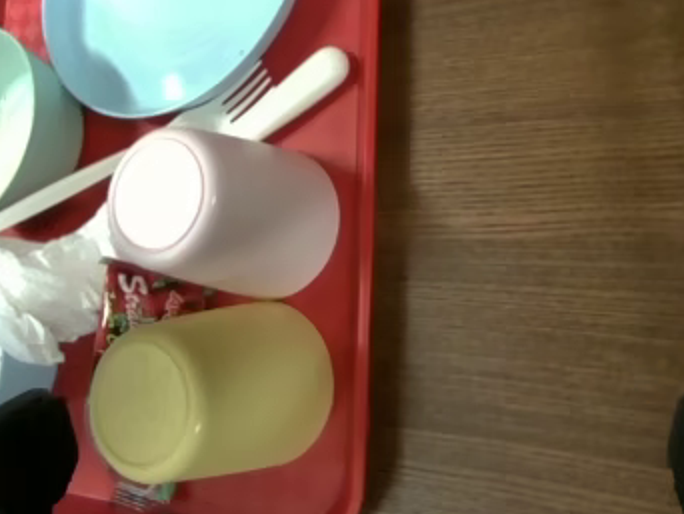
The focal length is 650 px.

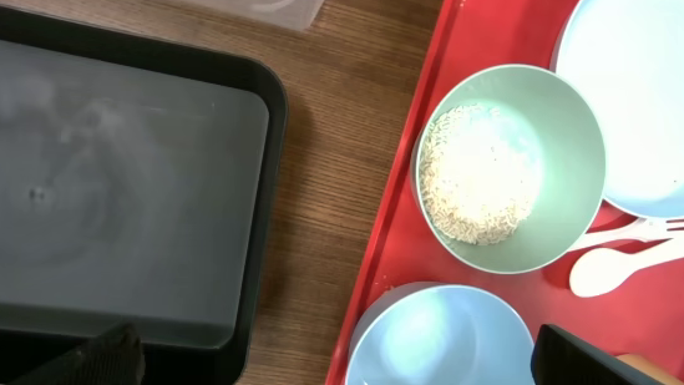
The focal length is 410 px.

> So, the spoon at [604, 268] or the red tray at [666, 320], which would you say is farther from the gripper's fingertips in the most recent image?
the red tray
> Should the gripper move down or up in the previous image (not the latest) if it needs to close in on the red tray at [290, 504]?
down
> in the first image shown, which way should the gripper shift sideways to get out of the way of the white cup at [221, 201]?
right
